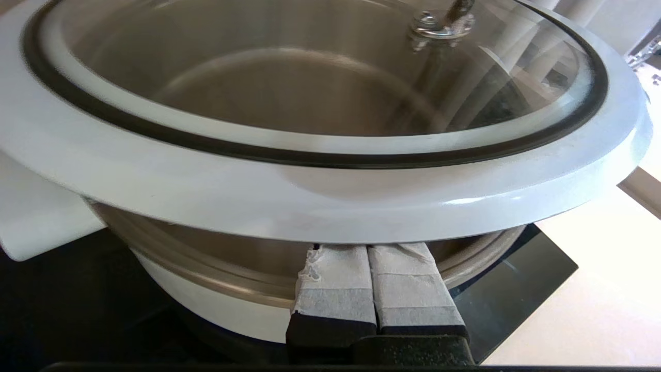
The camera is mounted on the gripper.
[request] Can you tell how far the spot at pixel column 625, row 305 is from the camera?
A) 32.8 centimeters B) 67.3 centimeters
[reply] A)
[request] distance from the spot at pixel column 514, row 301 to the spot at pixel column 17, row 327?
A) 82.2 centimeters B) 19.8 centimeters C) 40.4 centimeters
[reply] C)
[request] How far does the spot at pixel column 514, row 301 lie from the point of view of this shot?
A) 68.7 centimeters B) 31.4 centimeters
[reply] B)
